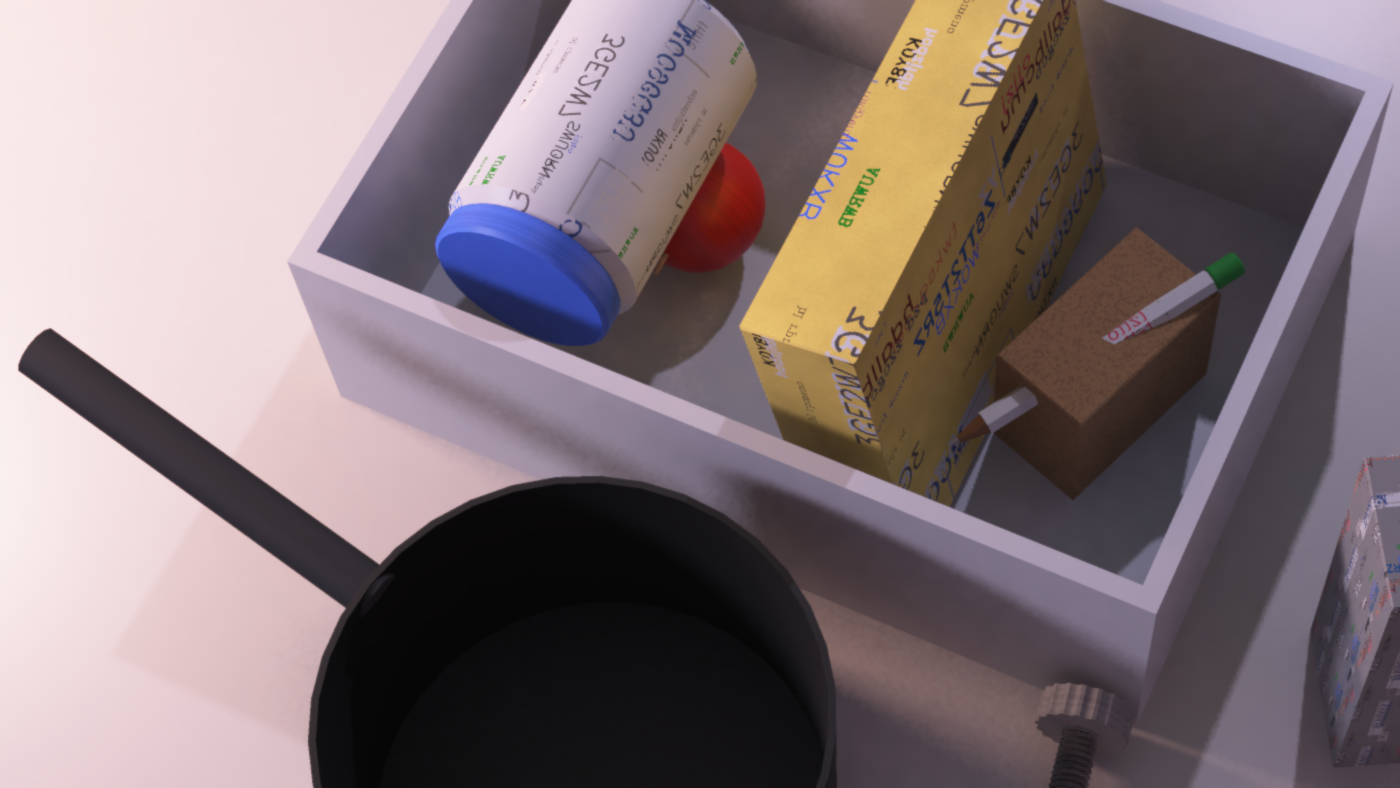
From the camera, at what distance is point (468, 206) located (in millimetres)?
1139

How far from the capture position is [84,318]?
50.78 inches

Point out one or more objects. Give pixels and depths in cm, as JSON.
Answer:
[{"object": "box", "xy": [931, 240], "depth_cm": 109.2}, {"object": "jar", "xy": [595, 164], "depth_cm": 113.4}]

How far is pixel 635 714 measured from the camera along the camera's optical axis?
1177mm

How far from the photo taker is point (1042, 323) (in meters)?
1.168

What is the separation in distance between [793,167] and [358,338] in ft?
0.753

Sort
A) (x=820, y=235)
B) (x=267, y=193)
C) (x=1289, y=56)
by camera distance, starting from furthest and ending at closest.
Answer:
(x=267, y=193) > (x=1289, y=56) > (x=820, y=235)

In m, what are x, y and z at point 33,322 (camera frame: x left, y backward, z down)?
(0.305, -1.291, -0.033)

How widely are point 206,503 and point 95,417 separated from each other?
56 mm

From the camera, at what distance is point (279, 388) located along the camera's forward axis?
126.6cm

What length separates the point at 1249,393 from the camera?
1.096 meters

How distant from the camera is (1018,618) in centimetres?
112.1

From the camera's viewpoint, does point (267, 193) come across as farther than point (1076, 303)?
Yes

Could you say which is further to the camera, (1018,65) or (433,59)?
(433,59)

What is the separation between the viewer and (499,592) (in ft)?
3.845

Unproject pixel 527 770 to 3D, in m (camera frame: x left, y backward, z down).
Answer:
(0.072, -1.169, 0.156)

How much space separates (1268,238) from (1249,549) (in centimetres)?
15.2

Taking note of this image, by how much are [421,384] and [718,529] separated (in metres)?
0.172
